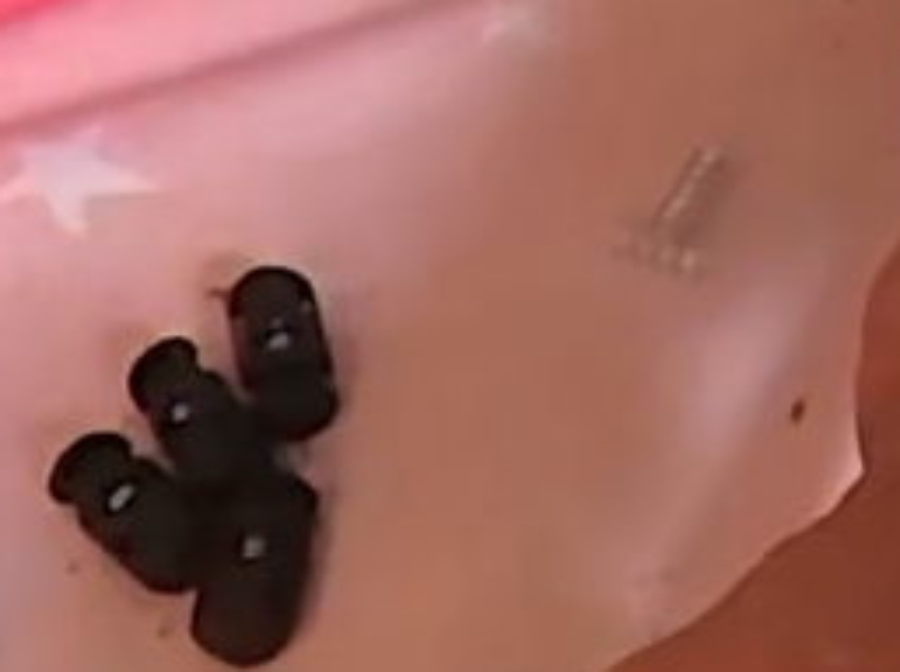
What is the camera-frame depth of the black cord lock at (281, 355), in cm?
33.5
